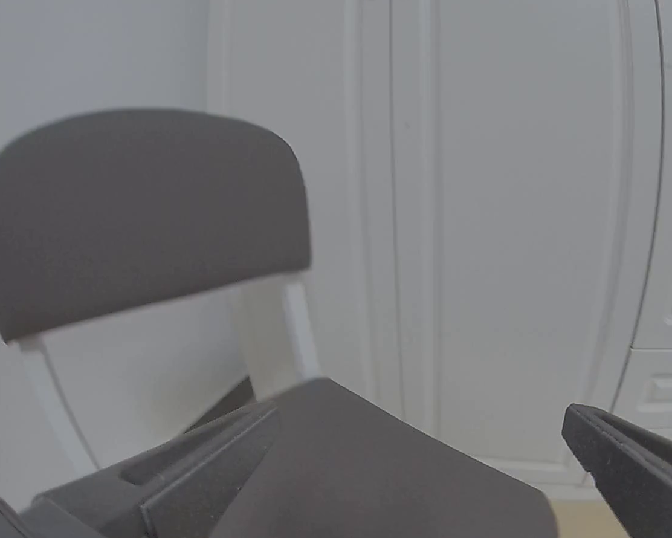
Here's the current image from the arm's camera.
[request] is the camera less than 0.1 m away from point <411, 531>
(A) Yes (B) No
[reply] (B)
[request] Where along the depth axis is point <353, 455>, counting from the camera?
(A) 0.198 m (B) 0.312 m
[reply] (B)
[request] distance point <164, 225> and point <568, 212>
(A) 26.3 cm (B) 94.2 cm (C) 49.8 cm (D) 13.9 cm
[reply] (C)
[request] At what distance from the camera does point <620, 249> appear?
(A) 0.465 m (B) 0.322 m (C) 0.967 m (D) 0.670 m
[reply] (B)
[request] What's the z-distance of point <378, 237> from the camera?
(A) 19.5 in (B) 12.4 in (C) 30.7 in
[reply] (A)
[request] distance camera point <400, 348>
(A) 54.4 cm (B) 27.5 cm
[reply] (A)
